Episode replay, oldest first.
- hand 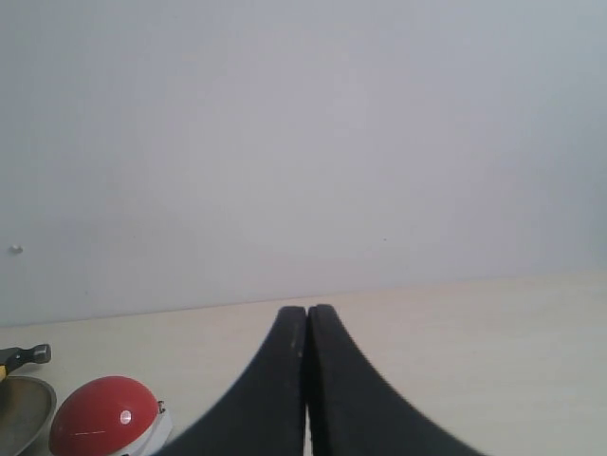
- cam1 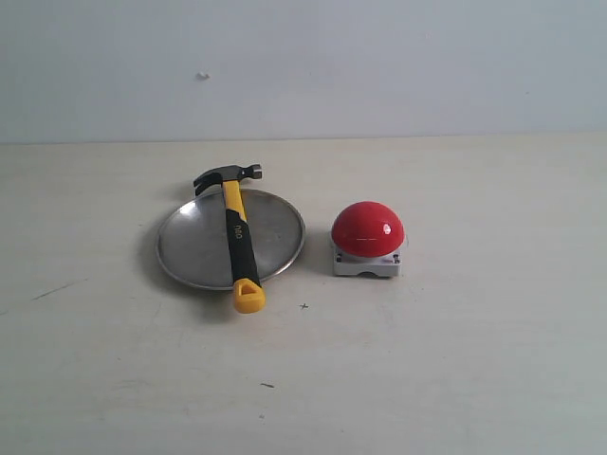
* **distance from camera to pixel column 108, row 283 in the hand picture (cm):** 72.3
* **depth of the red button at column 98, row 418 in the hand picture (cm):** 40.1
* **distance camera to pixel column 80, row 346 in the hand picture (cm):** 65.4
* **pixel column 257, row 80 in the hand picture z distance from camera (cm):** 62.6
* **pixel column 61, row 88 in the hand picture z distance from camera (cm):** 63.2
